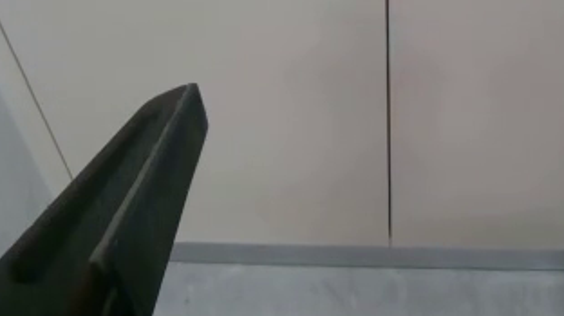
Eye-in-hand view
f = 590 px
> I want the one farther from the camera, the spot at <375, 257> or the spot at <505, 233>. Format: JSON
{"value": "spot at <375, 257>"}
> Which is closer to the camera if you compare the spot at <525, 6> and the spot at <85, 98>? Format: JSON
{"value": "spot at <525, 6>"}
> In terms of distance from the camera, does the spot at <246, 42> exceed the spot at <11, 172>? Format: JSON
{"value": false}
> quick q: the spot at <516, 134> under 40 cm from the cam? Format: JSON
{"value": false}
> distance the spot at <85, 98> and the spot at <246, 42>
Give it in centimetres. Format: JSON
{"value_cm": 19.0}
